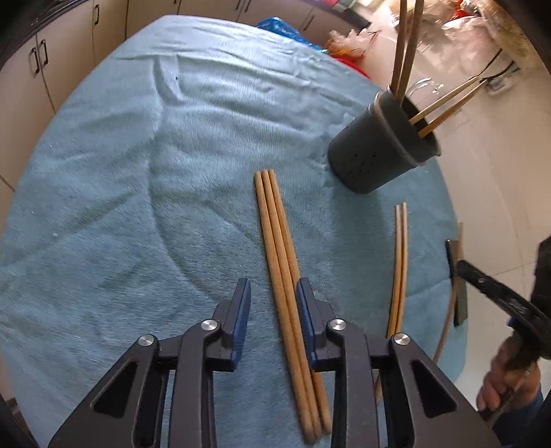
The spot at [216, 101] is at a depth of 18.2 centimetres.
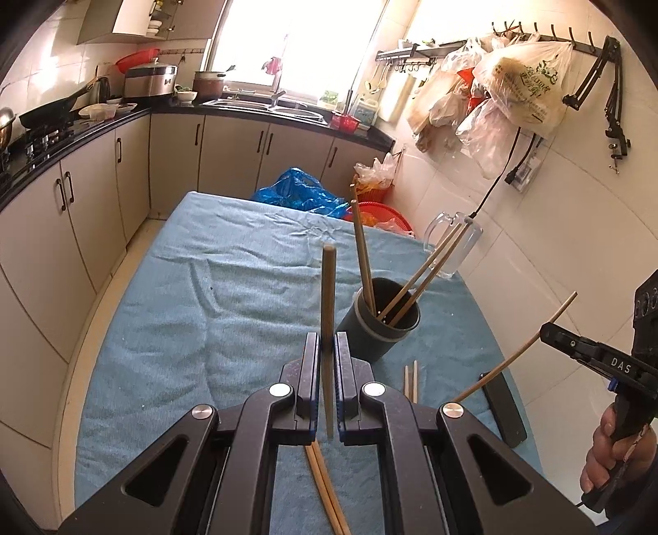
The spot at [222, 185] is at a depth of 136.2 centimetres.
